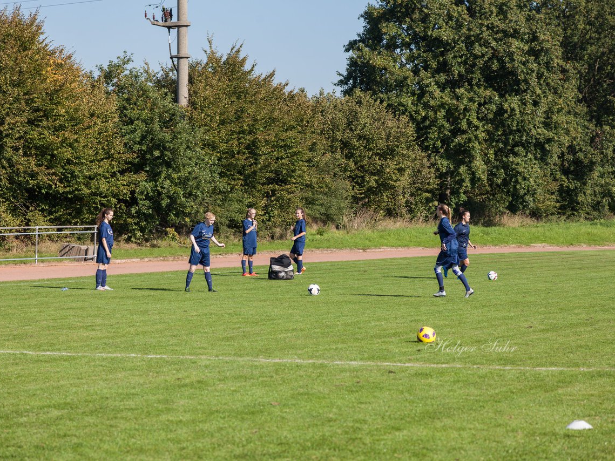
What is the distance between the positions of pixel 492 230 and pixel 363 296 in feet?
98.1

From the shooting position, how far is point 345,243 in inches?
1434

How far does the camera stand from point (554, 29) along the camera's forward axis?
181 feet

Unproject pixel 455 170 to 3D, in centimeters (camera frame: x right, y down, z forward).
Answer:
(951, -383, 4938)

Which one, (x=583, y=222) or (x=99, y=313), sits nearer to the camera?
(x=99, y=313)

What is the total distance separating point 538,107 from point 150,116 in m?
28.0

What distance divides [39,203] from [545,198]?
37.1 m

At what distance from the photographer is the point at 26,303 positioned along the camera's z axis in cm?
1569

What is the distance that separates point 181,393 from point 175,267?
18598 mm

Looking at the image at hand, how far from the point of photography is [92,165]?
29239 millimetres

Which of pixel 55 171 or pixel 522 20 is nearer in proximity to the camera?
pixel 55 171

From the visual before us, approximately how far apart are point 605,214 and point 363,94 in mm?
22742

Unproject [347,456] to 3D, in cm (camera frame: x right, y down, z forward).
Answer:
(30, 169, 572)

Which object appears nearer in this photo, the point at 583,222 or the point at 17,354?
the point at 17,354

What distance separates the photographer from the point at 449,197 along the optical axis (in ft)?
165

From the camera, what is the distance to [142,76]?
33.7 m

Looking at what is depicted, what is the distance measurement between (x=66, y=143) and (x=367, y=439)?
2483cm

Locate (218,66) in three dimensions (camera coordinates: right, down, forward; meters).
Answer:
(-4.29, -7.92, 36.85)

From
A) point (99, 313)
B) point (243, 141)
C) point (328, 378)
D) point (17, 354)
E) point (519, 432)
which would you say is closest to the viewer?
point (519, 432)

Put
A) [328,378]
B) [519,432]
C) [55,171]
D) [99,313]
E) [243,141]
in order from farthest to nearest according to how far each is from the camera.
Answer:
[243,141]
[55,171]
[99,313]
[328,378]
[519,432]

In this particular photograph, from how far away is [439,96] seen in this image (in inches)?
1900

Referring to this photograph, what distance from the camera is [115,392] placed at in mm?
7647

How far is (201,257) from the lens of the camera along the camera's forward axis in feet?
57.5
